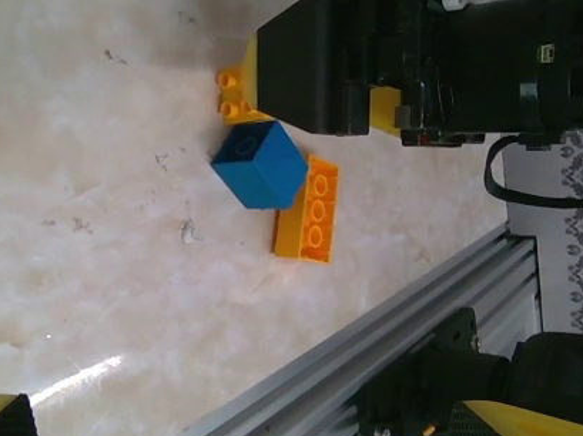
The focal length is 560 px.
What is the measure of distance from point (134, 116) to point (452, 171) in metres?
0.360

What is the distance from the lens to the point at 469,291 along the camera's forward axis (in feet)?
1.891

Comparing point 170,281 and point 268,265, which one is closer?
point 170,281

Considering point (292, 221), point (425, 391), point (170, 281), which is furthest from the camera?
point (425, 391)

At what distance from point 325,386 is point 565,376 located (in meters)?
0.164

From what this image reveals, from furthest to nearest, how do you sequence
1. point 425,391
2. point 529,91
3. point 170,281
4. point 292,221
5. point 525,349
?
point 425,391, point 525,349, point 292,221, point 170,281, point 529,91

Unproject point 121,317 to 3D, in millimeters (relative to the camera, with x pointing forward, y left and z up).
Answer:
(264, 82, -48)

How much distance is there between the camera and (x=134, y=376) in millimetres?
269

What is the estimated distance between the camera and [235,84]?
0.307 metres

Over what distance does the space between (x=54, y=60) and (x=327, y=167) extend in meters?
0.176

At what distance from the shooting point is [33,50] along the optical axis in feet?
0.754

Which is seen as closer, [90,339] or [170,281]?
[90,339]

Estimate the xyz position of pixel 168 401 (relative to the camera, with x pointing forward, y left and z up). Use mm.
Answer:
(285, 64, -95)

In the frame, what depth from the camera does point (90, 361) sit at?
0.250m

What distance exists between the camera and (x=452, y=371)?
45.7 cm

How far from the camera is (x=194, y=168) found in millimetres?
300

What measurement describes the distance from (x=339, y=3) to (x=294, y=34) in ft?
0.073

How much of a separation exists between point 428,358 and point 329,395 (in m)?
0.116

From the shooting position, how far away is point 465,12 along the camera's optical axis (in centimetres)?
24.3

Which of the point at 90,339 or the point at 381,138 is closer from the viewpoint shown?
the point at 90,339

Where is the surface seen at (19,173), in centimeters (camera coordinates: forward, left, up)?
(22.5, 11.4, 1.9)

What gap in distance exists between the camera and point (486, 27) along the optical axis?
23.4cm

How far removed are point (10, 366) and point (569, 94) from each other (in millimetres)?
246
